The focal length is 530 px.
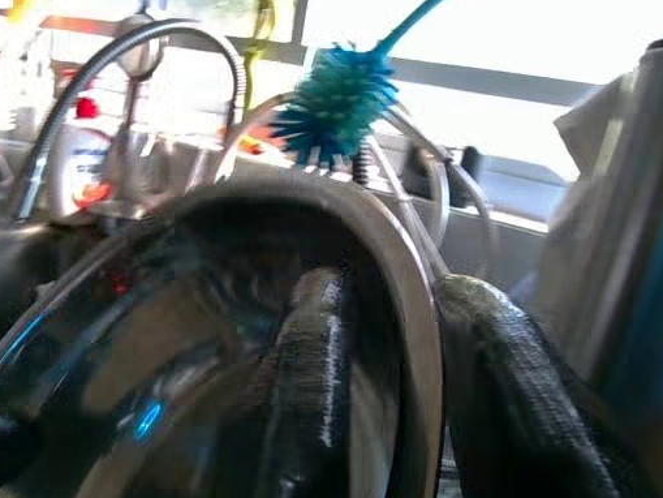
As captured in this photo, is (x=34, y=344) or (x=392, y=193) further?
(x=392, y=193)

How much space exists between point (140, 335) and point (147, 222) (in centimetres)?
3.9

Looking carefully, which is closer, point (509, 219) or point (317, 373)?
point (317, 373)

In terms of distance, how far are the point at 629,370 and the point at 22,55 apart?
0.859m

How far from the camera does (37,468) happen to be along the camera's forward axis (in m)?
0.158

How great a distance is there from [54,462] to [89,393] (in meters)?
0.023

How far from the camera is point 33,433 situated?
150 mm

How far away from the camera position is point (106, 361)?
176 millimetres

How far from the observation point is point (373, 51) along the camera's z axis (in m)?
0.349

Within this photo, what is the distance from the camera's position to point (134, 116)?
64.7cm

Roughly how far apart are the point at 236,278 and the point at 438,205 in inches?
13.63

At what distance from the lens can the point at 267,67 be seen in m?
0.578

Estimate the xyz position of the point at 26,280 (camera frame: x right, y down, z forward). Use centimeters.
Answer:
(-36.9, 3.9, 63.1)

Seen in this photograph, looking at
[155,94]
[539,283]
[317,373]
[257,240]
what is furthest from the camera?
[155,94]

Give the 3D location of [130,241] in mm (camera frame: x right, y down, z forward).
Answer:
(-66, -2, 171)

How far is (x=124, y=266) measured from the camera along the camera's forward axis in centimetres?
17.3

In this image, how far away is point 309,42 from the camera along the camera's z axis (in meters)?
0.562

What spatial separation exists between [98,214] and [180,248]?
0.547 meters

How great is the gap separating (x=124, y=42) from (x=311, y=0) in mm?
209

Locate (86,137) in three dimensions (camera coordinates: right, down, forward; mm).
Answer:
(-299, -136, 636)

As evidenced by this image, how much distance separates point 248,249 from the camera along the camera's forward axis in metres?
0.159

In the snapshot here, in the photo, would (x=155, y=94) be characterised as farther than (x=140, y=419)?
Yes

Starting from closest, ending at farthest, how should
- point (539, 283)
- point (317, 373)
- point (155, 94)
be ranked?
point (317, 373) → point (539, 283) → point (155, 94)
